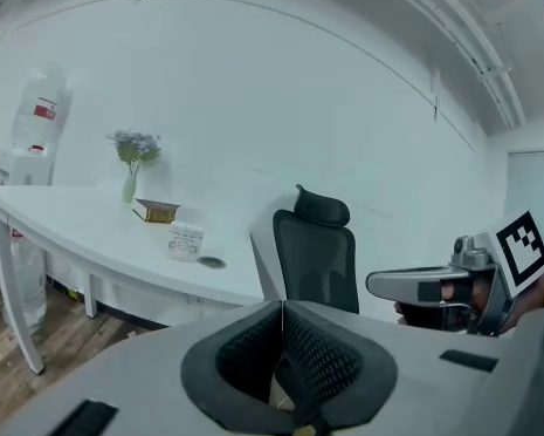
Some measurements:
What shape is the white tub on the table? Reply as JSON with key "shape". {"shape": "cylinder"}
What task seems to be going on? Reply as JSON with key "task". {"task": "manipulating tabletop items with hand-held grippers"}
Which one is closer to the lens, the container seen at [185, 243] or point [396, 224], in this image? container seen at [185, 243]
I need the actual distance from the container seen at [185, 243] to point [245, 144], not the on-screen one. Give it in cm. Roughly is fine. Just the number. 68
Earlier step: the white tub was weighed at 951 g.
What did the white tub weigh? 951 g
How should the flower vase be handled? Gently, keeping it upright
